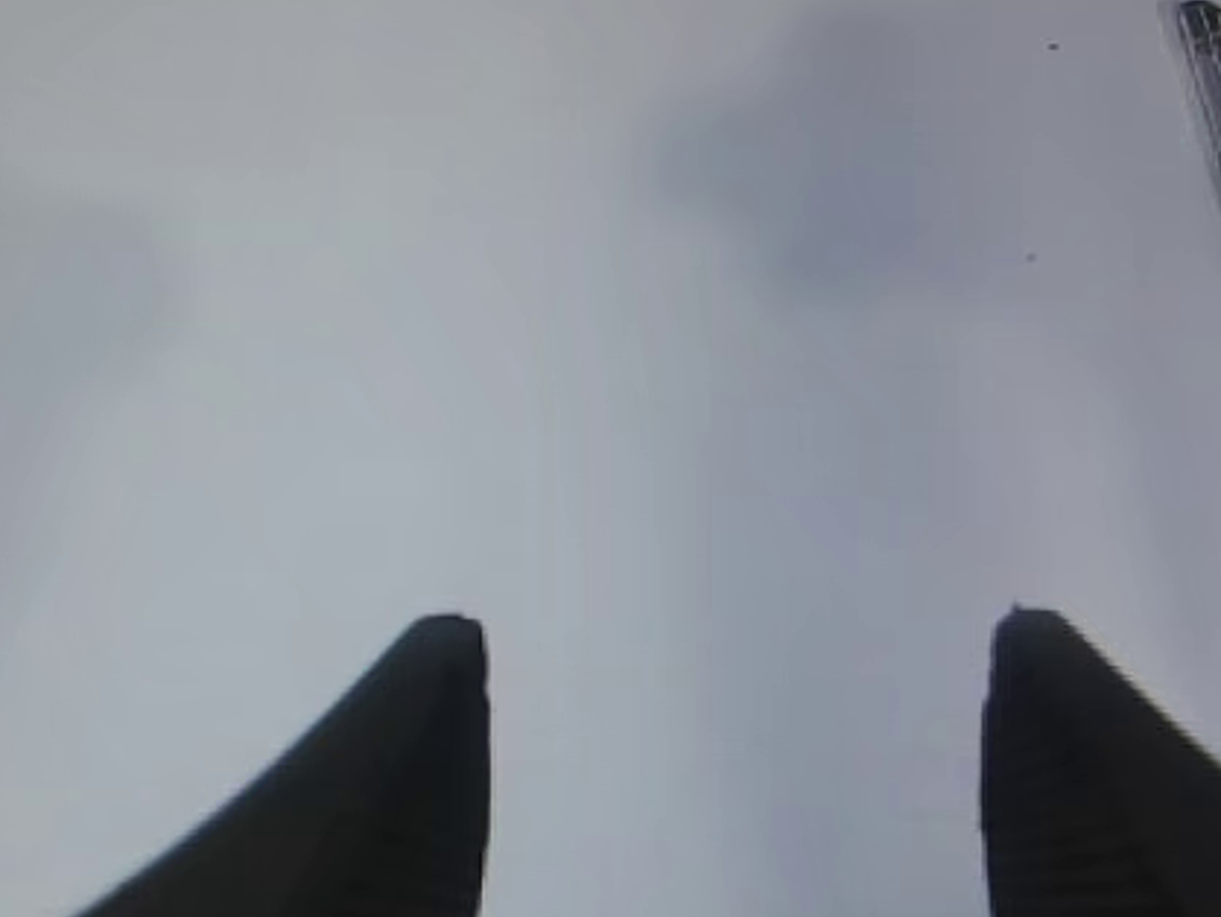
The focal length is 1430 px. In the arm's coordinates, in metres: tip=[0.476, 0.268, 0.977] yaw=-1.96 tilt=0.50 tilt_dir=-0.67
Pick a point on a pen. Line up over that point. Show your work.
Pen: pixel (1216, 51)
Spot straight below the gripper: (588, 576)
Error right in the picture ≈ 0.146 m
Error up in the picture ≈ 0.125 m
Picture right, in the arm's axes = (cos(yaw), sin(yaw)) = (cos(-1.96), sin(-1.96)) = (-0.379, -0.925)
Picture up, in the arm's axes = (-sin(yaw), cos(yaw)) = (0.925, -0.379)
Move = error right * picture right + error up * picture up = 0.146 * (-0.379, -0.925) + 0.125 * (0.925, -0.379) = (0.060, -0.182) m
New position = tip + move = (0.476, 0.268) + (0.060, -0.182) = (0.536, 0.086) m
Length of the move = sqrt(0.060^2 + (-0.182)^2) = 0.192 m
Lined up to begin with (within 0.02 m)? 0.192 >= 0.02, so no
